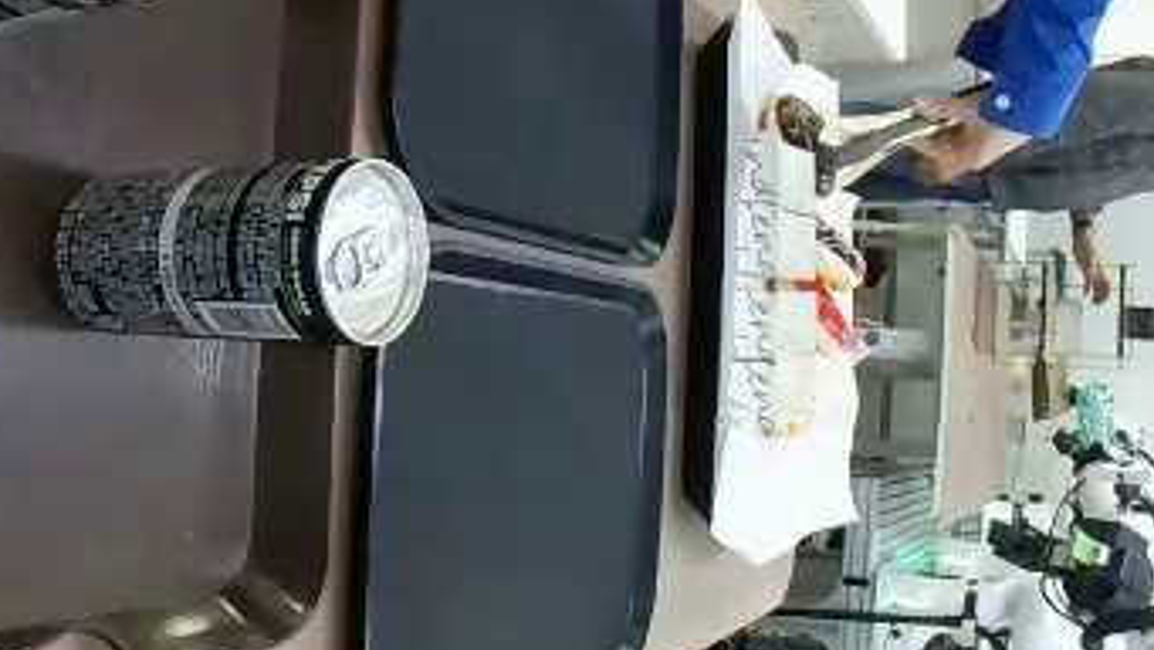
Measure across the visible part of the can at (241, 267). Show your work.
Physical size ≈ 4.6 cm
Opposite edges: (241, 170), (241, 336)
Size in the image = 336 - 170 = 166 px
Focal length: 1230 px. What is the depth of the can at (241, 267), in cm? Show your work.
Distance = focal length * physical size / size in the image = 1230 * 4.6 / 166 = 34.1 cm
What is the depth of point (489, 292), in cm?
62.8
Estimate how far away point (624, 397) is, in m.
0.789
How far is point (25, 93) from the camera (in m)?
0.362
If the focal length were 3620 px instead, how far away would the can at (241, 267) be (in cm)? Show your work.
Distance = focal length * physical size / size in the image = 3620 * 4.6 / 166 = 100.3 cm
